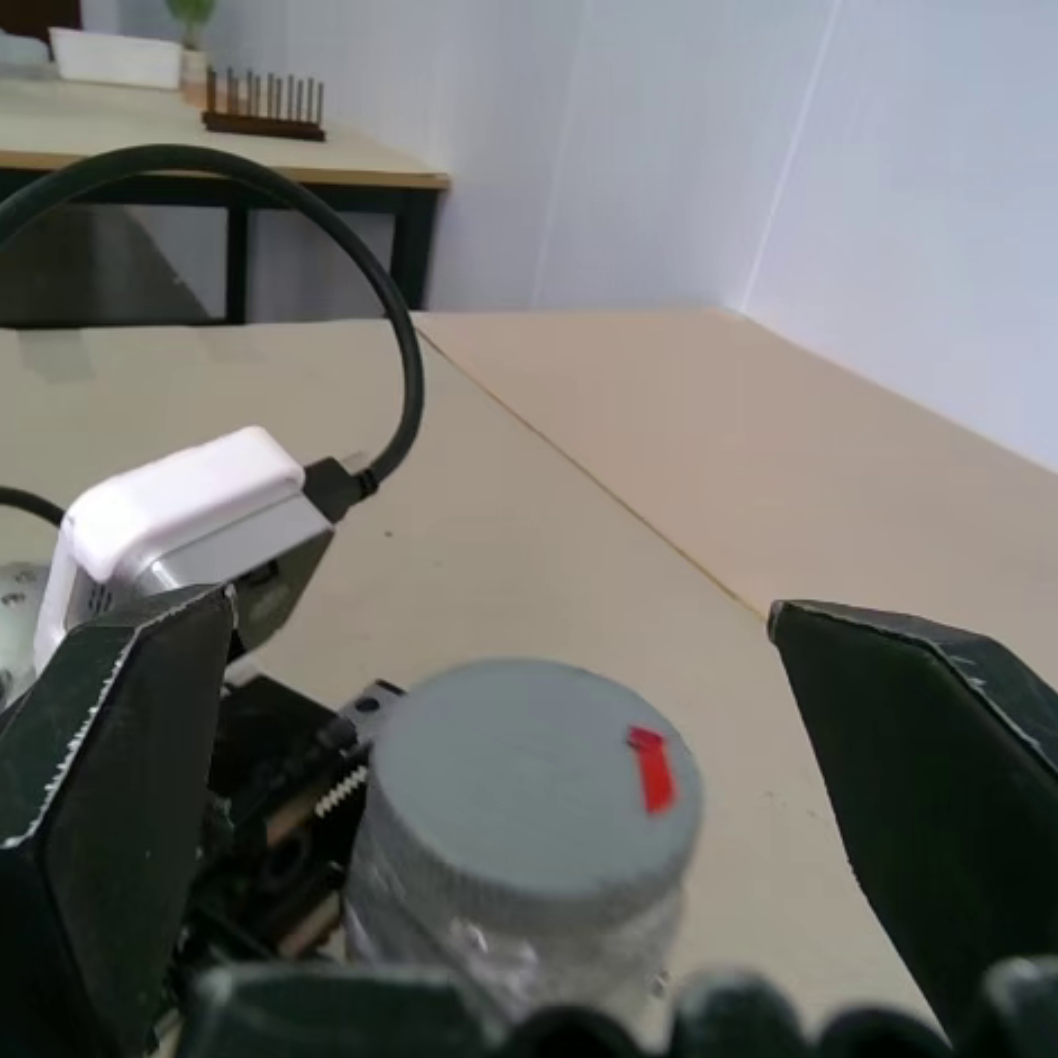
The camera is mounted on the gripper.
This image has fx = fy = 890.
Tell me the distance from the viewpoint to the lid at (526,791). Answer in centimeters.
12.5 centimeters
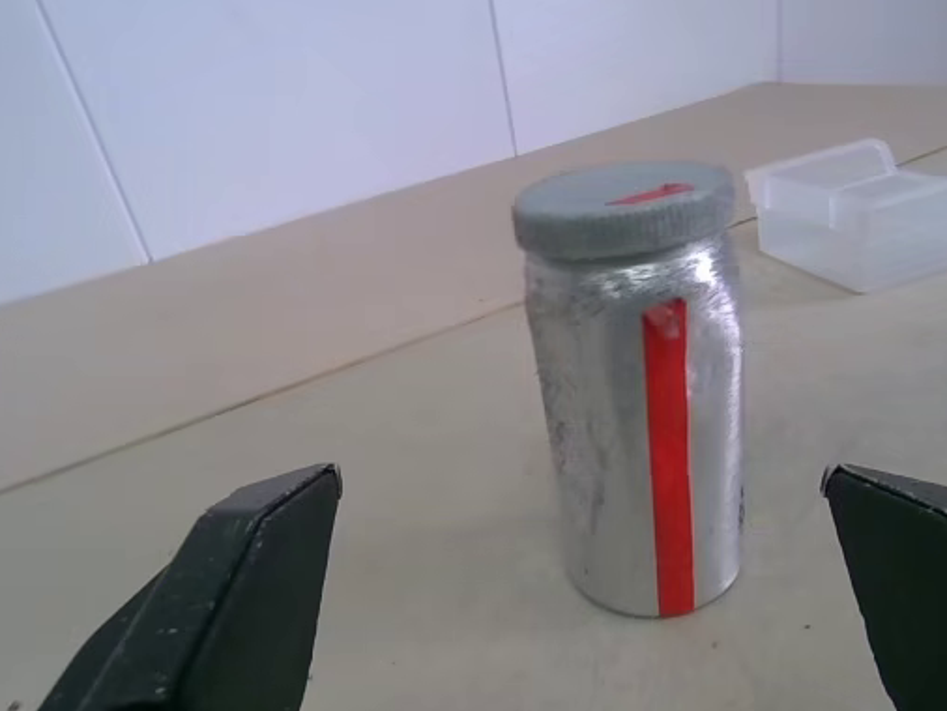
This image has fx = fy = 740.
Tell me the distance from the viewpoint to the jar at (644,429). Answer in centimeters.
16.4 centimeters
